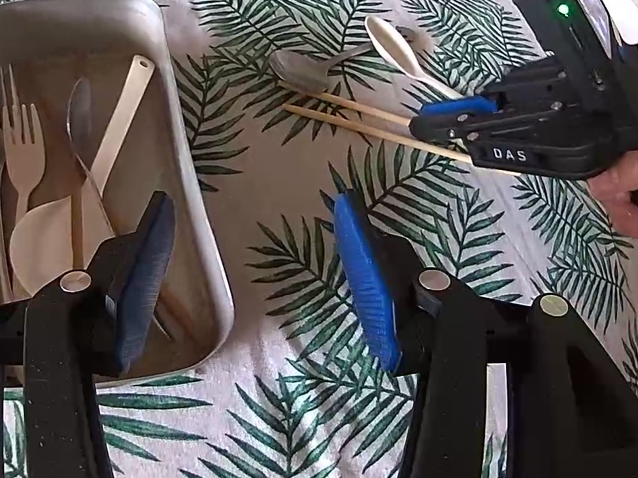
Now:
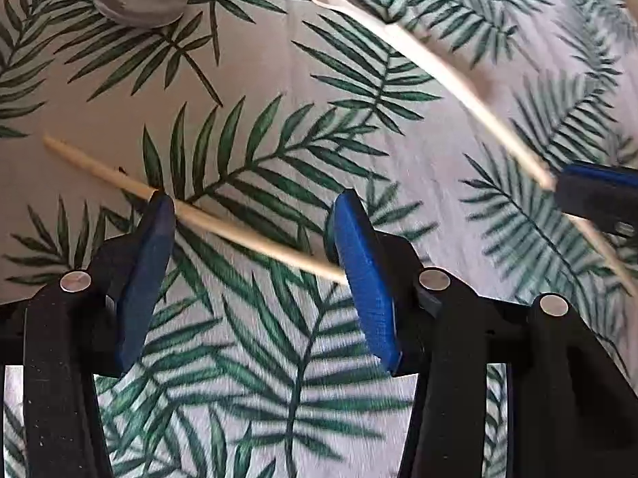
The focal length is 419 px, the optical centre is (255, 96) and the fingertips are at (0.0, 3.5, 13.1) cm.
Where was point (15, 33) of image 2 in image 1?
[198, 92]
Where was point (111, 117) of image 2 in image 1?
[302, 157]
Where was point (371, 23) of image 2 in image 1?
[442, 89]
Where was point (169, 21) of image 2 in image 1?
[324, 88]
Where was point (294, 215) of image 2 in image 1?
[430, 212]
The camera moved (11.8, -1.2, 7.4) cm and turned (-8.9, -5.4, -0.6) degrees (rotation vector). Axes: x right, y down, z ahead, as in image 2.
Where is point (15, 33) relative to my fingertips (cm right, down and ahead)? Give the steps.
Same point in image 1: (198, 92)
Lens distortion: too large to triangulate
Estimated depth ≈ 19.7 cm
Right of the camera ≈ -12.9 cm
Down from the camera ≈ -3.4 cm
From the fingertips = (right, down, depth) − fingertips = (-12.9, -3.4, 19.7) − (0.0, 3.5, 13.1) = (-12.9, -6.9, 6.6) cm
Would closing now pinch that exact spot? no
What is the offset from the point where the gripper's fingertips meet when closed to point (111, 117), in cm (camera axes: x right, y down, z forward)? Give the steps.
Same point in image 1: (302, 157)
Lens distortion: small
Corrected for the turn = (302, 157) rotated by (8.9, 5.4, 0.6) degrees = (342, 93)
Parallax in x = 342 − 111 = 231 px
Pixels from centre = 342 − 255 = 87 px
Depth = (focal length × move right − pixels from centre × move ahead) / parallax = (419 × 11.8 − 87 × 7.4) / 231 = (4944.2 − 643.8) / 231 = 4300.4 / 231 = 18.6 cm
Right of the camera ≈ -6.7 cm
Down from the camera ≈ 1.0 cm
From the fingertips = (right, down, depth) − fingertips = (-6.7, 1.0, 18.6) − (0.0, 3.5, 13.1) = (-6.7, -2.5, 5.5) cm
Would closing now pinch that exact spot? no
